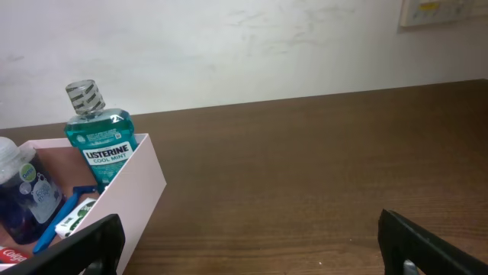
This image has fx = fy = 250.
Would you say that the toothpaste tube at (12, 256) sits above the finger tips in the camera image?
No.
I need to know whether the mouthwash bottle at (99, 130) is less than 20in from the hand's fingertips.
yes
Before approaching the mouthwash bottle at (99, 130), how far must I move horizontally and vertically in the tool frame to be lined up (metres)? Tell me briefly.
Move 0.174m left and 0.046m down.
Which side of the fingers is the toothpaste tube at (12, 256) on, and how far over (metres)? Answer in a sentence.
To line the gripper up with the toothpaste tube at (12, 256), it needs to move 0.252m left.
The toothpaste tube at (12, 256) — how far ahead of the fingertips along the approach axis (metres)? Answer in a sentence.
Measured along the approach axis, the fingertips are short of the toothpaste tube at (12, 256) by 0.118m.
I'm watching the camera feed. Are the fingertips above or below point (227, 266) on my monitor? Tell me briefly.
The fingertips appear above point (227, 266) in the photo.
